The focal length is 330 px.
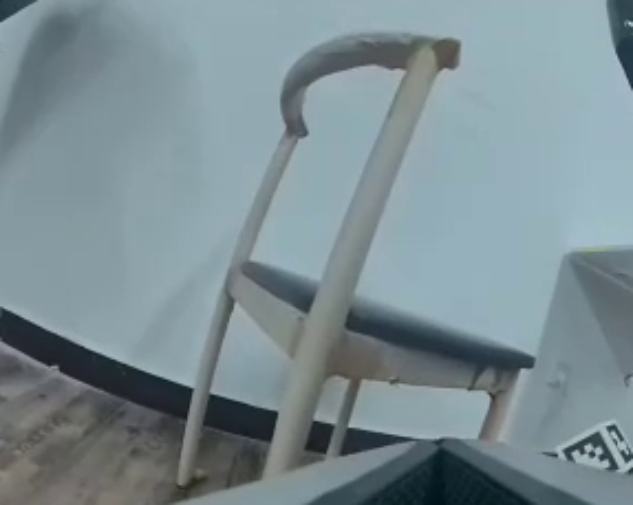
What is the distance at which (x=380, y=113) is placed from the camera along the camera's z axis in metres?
0.86

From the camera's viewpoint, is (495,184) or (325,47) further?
(495,184)

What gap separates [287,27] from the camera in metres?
0.87

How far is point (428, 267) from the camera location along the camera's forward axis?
84.0 cm

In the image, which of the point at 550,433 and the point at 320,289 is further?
the point at 550,433

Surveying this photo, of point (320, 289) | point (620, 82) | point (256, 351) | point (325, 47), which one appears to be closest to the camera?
point (320, 289)

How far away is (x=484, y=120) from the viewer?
0.88 m

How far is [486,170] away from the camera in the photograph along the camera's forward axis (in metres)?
0.87

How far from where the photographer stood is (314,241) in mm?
833

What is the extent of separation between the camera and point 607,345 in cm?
85.4

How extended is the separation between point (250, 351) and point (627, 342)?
4.325 ft

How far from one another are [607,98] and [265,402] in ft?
5.21

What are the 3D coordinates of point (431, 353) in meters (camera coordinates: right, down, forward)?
(0.101, 0.093, 0.281)

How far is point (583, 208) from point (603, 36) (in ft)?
2.79

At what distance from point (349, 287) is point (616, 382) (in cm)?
130.7

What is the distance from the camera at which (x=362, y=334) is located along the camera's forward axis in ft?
0.86

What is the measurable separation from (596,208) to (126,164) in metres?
1.43

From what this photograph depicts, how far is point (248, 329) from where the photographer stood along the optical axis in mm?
817

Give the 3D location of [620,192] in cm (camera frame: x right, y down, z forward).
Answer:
(109.7, -25.8, 89.0)

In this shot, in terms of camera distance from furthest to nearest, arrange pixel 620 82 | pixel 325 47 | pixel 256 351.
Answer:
pixel 620 82 > pixel 256 351 > pixel 325 47

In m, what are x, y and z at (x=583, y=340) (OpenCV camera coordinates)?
(0.882, 0.295, 0.850)

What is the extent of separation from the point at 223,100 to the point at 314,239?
0.42 m
